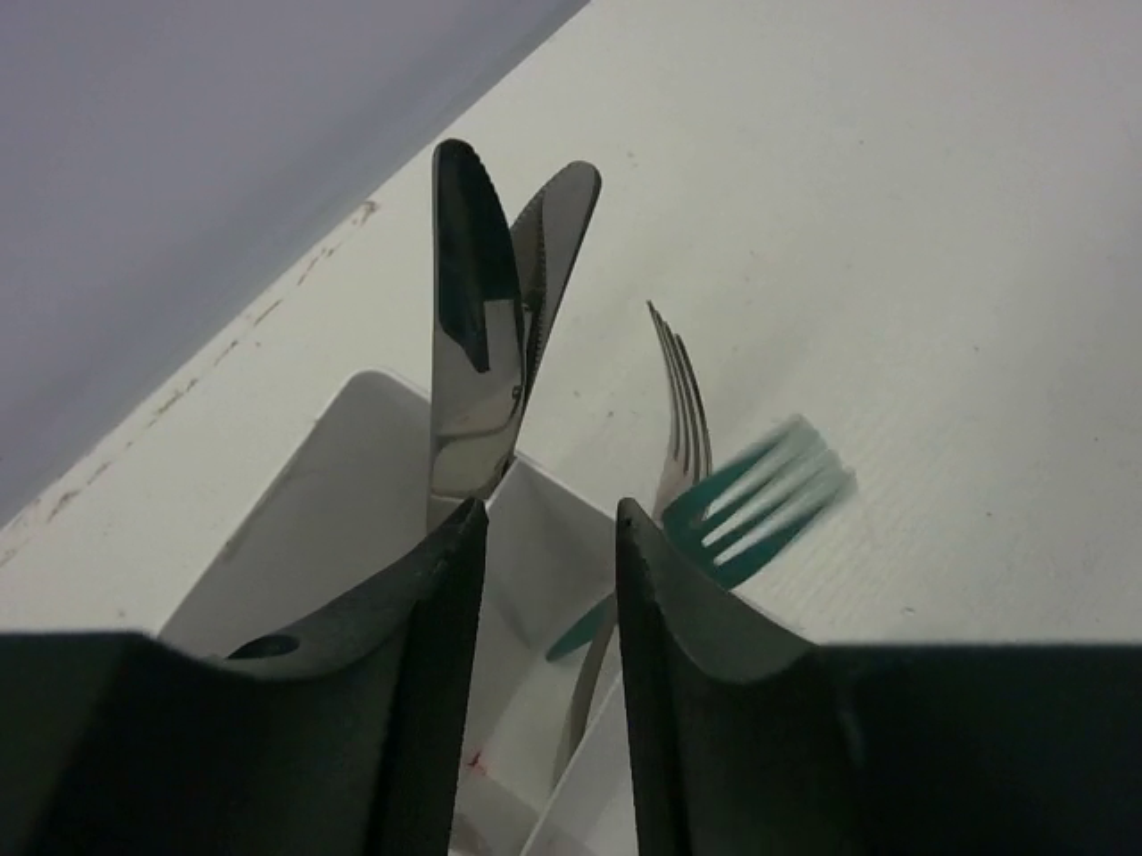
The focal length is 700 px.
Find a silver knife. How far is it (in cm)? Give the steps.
Location: (477, 320)
Opposite edges: (434, 334), (521, 335)
Span in the image = √((521 - 434)² + (335 - 334)²) = 87 px
Actual span ≈ 2.0 cm
Distance from the camera = focal length · actual span / span in the image = 700 · 2.0 / 87 = 16.1 cm
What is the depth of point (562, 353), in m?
0.344
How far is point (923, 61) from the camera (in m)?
0.383
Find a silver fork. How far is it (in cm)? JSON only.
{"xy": [687, 462], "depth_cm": 30.7}
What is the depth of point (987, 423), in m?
0.289
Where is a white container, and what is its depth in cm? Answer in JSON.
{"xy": [339, 516], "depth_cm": 19.3}
